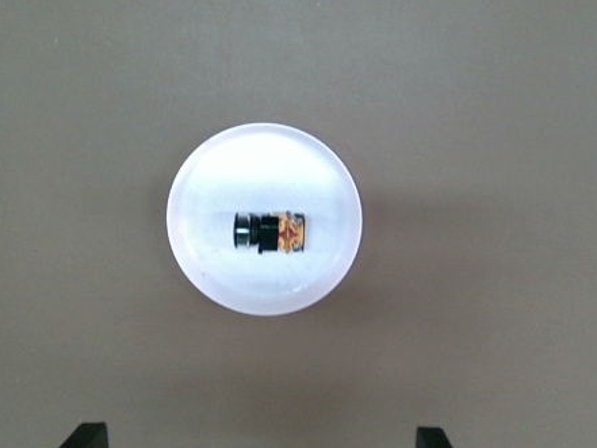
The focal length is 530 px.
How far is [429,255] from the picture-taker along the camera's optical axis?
0.52 meters

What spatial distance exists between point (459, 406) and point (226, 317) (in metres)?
0.27

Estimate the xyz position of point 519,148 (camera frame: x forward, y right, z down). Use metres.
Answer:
(0.495, 0.208, -0.071)

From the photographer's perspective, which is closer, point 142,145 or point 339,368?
point 142,145

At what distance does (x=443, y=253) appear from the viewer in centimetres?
51.6

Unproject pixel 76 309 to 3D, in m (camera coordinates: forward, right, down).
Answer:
(0.534, -0.228, 0.088)

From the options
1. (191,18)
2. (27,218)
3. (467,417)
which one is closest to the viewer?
(191,18)

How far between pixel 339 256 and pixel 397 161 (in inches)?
4.17

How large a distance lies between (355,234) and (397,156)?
0.08m

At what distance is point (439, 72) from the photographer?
1.585 ft

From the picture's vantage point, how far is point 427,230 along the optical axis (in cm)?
51.2

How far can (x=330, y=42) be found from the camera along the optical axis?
0.48 metres

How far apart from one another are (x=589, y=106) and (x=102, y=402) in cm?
57.2

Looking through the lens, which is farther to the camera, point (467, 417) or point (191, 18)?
point (467, 417)

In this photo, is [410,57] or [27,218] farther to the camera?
[27,218]

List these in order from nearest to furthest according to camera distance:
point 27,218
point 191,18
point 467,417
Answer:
1. point 191,18
2. point 27,218
3. point 467,417

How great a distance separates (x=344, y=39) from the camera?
0.48 m

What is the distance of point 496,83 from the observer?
1.588 ft

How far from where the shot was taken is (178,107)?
49.3 centimetres

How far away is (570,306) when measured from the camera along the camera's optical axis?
524mm

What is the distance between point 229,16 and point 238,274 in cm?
23.9

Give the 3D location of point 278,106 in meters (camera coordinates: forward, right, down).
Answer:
(0.492, -0.019, -0.109)

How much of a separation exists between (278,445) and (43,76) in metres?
0.44
